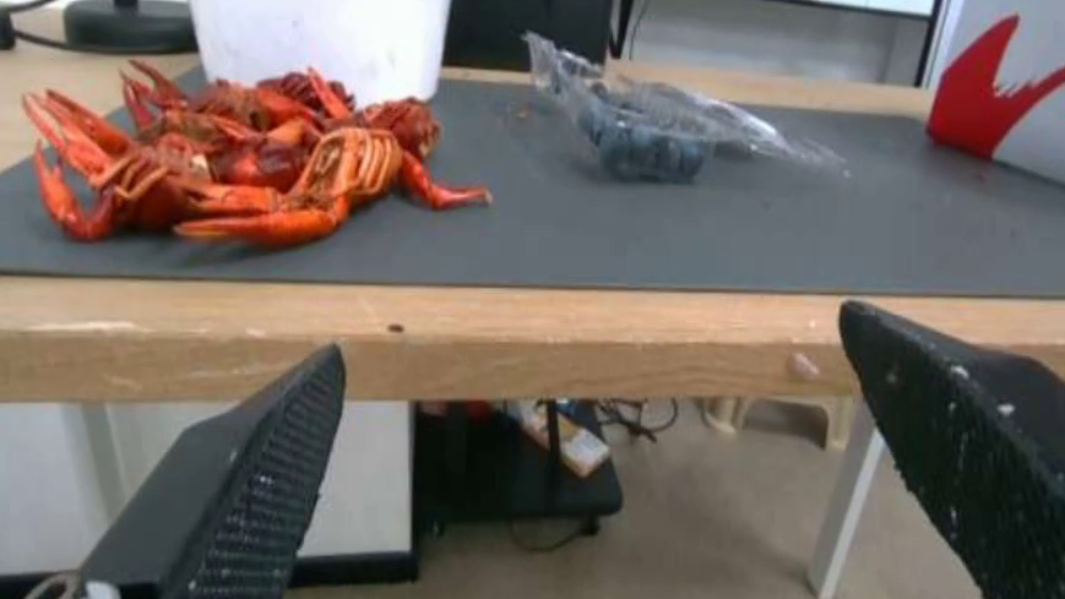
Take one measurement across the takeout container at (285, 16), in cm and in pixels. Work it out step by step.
Actual span ≈ 18.7 cm
Opposite edges: (191, 8), (445, 30)
Apparent span = √((445 - 191)² + (30 - 8)²) = 255 px
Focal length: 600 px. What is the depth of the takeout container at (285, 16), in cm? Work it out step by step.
Depth = focal length · actual span / apparent span = 600 · 18.7 / 255 = 44.0 cm
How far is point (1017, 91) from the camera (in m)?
0.53
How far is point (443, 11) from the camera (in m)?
0.49
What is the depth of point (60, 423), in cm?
93.2
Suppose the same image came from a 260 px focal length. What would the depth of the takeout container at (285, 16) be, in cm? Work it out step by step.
Depth = focal length · actual span / apparent span = 260 · 18.7 / 255 = 19.1 cm
